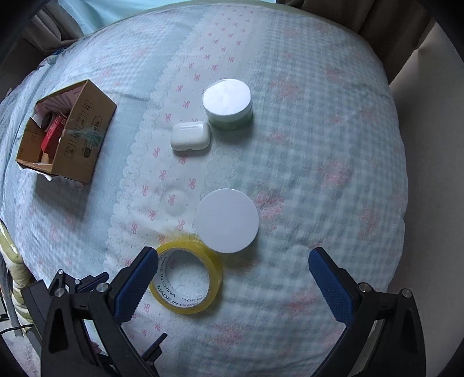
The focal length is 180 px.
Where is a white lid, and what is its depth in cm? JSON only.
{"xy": [226, 217], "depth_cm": 18.4}
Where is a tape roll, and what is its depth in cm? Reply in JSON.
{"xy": [184, 295], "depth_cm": 22.6}
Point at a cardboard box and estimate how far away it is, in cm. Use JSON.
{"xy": [87, 131], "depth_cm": 21.5}
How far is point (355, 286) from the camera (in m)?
0.064
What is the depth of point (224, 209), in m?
0.185
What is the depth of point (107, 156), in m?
0.259
